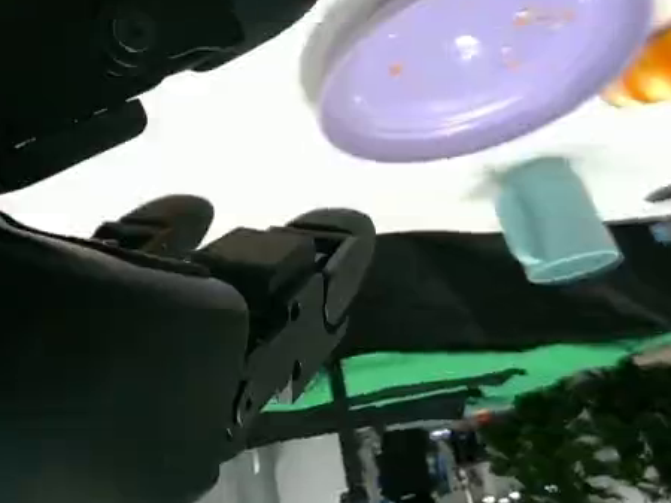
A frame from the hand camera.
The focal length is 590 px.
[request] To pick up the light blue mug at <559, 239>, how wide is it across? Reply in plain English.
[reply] I'd estimate 3.3 inches.
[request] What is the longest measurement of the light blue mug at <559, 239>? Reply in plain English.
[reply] around 4.8 inches
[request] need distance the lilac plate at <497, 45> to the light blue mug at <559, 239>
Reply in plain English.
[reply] About 9.2 inches.
